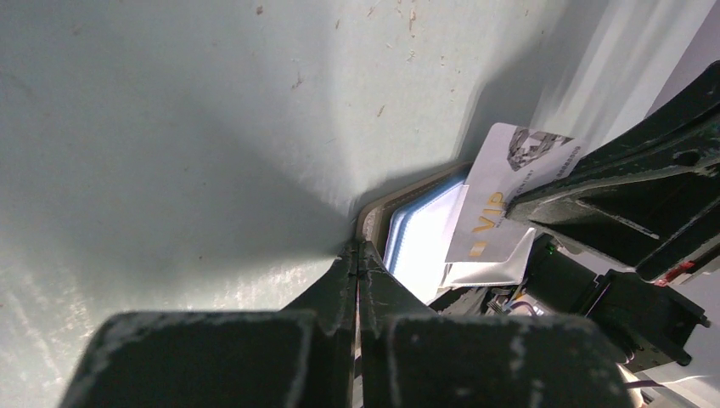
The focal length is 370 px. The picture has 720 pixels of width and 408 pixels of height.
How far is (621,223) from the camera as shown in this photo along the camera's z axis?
0.194 m

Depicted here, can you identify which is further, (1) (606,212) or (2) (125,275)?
(1) (606,212)

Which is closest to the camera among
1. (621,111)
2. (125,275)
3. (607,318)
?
(125,275)

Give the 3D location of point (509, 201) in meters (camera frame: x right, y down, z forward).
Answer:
(0.078, -0.002, 0.193)

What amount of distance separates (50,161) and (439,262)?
173mm

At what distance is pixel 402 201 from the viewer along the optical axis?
155mm

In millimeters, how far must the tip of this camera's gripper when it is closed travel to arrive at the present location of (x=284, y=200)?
49

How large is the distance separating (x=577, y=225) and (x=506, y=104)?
7.7 centimetres

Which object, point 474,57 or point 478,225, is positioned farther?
point 478,225

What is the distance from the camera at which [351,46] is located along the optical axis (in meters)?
0.099

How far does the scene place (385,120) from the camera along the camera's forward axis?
12.5 cm

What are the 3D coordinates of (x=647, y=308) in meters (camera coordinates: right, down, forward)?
(0.270, 0.099, 0.343)

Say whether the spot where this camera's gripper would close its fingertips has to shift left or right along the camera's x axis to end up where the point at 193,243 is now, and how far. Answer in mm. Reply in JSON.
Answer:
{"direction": "left", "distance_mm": 43}

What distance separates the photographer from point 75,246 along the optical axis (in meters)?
0.076

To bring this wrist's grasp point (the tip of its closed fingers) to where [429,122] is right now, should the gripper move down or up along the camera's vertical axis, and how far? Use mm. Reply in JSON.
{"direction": "up", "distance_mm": 51}

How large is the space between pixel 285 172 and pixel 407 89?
0.052 m

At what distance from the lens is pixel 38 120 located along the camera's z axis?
0.202ft

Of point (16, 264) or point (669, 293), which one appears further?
point (669, 293)

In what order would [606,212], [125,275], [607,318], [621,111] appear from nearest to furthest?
1. [125,275]
2. [606,212]
3. [607,318]
4. [621,111]

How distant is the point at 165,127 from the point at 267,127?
0.025 m

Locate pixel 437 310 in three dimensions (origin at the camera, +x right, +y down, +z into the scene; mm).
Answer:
(58, 82, 281)

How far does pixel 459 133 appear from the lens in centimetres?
16.6

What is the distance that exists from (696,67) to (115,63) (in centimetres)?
69.2

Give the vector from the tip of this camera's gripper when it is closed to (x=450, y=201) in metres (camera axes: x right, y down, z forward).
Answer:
(0.044, -0.020, 0.028)

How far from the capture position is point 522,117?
209 mm

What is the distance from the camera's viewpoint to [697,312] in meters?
0.338

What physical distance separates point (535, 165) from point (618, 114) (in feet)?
0.953
